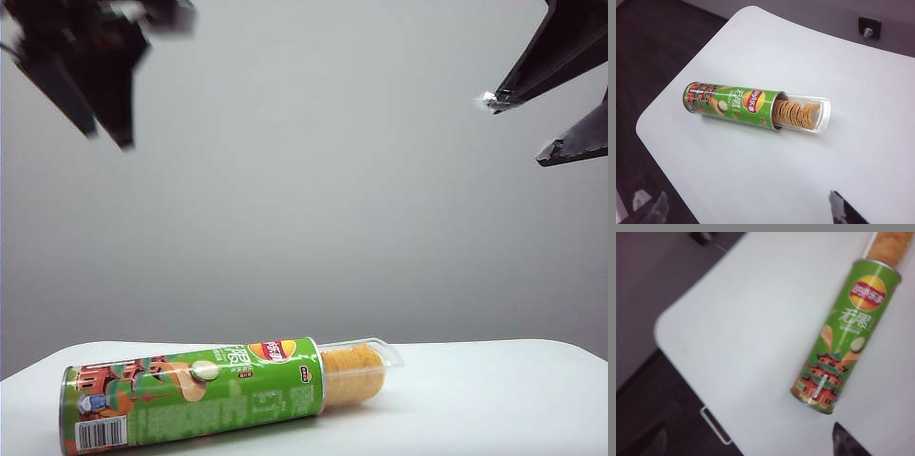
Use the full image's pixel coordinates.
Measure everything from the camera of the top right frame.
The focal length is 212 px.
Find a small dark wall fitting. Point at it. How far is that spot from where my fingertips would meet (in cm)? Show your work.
Where the fingertips would meet: pixel (748, 194), depth ≈ 9.6 cm
Small dark wall fitting: pixel (869, 26), depth ≈ 83.7 cm
Forward = object depth − fingertip depth = 83.7 − 9.6 = 74.1 cm
Right of the fingertips ≈ 40.8 cm
Down from the fingertips ≈ -37.2 cm
Straight-line distance = √(forward² + right² + down²) = √(74.1² + 40.8² + (-37.2)²) = 92.4 cm
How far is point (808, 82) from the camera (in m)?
0.425
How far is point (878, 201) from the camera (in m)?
0.291
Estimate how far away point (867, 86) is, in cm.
37.8
